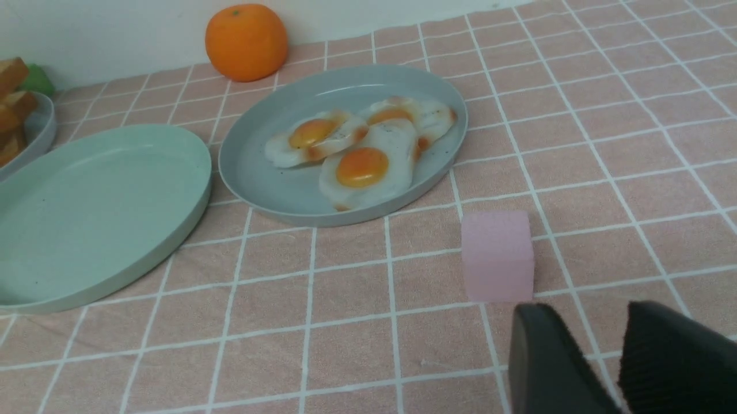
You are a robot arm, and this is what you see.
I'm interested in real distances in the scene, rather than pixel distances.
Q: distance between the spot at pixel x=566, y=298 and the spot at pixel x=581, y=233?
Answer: about 0.059 meters
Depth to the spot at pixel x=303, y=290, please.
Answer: about 0.353 meters
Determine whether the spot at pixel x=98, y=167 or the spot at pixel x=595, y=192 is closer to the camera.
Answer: the spot at pixel x=595, y=192
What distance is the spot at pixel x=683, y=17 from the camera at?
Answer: about 0.554 meters
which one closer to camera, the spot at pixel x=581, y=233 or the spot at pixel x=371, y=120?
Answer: the spot at pixel x=581, y=233
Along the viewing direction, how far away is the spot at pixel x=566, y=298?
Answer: about 0.321 meters
